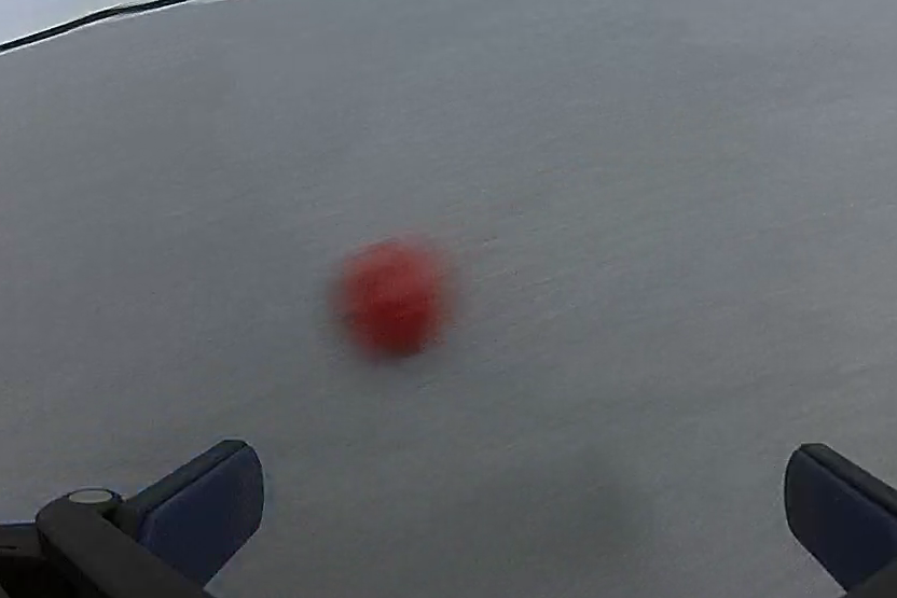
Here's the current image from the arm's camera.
Let's figure out how wide the red fruit at (391, 292) is. (Unit: centimetres) -> approx. 3.1cm
At what distance from the camera does the red fruit at (391, 292) appear in centimetres? -> approx. 22.2cm
